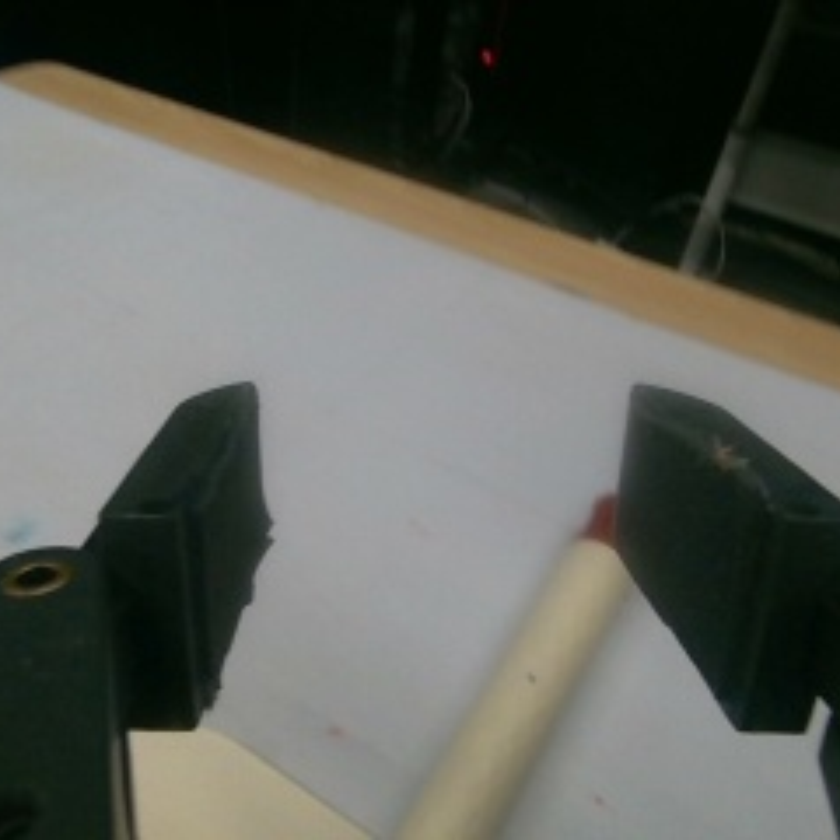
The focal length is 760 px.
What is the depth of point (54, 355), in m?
0.337
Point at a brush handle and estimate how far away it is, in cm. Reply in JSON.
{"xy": [481, 771], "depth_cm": 20.7}
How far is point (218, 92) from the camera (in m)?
1.480
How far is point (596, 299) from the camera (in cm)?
42.6
